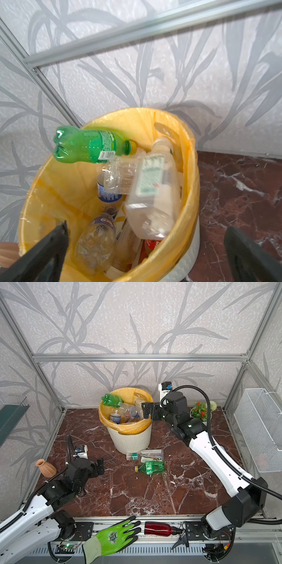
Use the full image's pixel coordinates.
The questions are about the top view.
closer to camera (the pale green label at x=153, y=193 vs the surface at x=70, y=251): The pale green label at x=153, y=193.
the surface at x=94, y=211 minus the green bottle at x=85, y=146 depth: 8.2cm.
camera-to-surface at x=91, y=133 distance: 29.1cm.
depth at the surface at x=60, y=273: 8.5cm.
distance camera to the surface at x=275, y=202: 38.3cm.
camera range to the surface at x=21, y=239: 20.2cm.
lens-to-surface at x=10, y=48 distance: 57.6cm.
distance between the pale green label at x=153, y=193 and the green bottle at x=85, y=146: 14.8cm.
